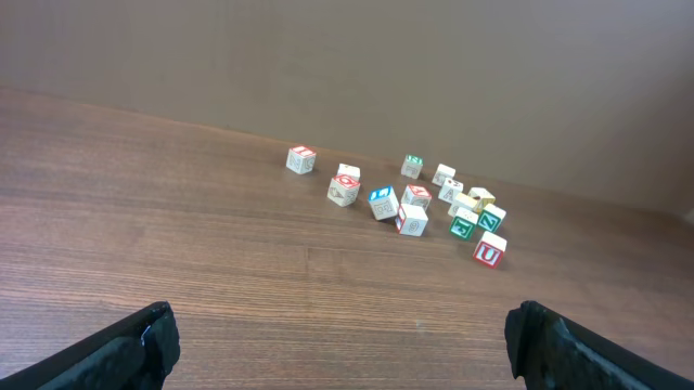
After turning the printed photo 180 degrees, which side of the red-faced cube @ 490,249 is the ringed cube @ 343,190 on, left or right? right
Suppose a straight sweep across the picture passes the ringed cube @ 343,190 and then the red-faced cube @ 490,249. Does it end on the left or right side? right
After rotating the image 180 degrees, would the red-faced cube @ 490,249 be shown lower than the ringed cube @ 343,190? no
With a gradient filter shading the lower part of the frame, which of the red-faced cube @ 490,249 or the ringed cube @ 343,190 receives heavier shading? the red-faced cube
